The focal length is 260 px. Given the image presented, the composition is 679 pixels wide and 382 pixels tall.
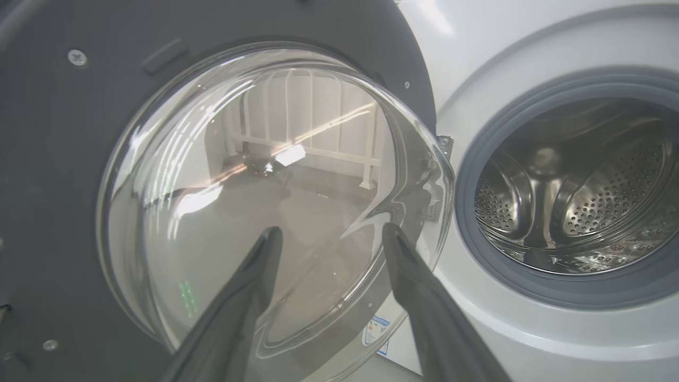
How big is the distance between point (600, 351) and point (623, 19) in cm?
43.7

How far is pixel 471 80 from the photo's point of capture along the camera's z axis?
1.109 feet

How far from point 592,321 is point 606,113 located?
0.29 m

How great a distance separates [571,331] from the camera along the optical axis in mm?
376

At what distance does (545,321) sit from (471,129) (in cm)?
31.9

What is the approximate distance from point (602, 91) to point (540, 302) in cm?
30.3

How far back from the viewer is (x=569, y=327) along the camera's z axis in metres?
0.38

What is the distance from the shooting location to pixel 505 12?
0.30 m

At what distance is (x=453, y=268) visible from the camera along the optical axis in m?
0.44

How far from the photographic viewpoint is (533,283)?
1.268 ft

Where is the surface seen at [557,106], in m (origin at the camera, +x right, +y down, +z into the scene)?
(0.261, -0.095, 0.303)

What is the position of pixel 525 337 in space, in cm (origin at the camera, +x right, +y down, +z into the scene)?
(29.7, 24.2, 40.6)

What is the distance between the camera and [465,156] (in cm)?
37.4

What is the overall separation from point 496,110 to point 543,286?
271 mm

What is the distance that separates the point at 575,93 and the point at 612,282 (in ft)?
0.88

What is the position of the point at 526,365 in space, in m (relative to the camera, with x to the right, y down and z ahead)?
(0.304, 0.290, 0.409)

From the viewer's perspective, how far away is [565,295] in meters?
0.37

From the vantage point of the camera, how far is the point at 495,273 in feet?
1.34
